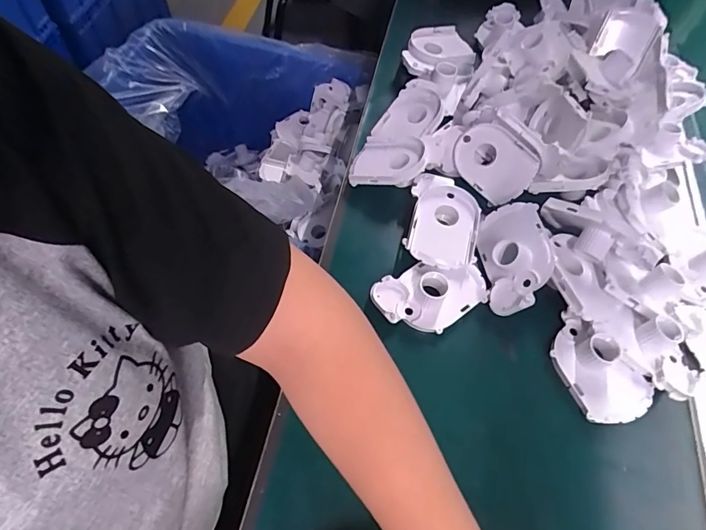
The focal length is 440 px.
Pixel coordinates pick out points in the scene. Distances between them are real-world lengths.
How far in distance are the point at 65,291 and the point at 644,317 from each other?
446 mm

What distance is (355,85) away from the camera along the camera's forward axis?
2.537 ft

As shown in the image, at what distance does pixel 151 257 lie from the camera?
0.222 meters

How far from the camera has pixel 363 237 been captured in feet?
1.466

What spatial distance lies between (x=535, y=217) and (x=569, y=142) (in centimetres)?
10.1

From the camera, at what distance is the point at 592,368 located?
382 millimetres

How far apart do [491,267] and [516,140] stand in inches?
5.22

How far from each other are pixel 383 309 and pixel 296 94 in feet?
1.872

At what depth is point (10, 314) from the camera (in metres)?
0.190

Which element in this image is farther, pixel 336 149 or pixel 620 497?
pixel 336 149

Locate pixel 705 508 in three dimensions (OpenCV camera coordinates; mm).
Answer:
(277, 192, 343)

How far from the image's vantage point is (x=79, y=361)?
21.6cm

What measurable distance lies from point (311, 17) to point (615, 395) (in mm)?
1131

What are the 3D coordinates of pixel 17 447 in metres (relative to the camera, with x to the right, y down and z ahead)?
(-0.156, 0.085, 0.203)

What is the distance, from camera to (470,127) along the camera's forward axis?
1.535ft

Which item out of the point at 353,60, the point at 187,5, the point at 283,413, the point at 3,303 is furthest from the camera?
the point at 187,5

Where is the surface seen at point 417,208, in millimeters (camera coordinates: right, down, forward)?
(64, -56, 436)

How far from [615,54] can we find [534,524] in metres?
0.487

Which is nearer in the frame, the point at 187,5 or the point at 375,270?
the point at 375,270

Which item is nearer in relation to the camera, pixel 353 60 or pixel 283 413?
pixel 283 413

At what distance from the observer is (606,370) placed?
377 millimetres

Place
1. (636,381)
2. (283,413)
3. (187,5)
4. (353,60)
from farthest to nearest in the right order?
(187,5) > (353,60) > (636,381) > (283,413)

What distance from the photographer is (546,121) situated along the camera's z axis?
50.1 centimetres
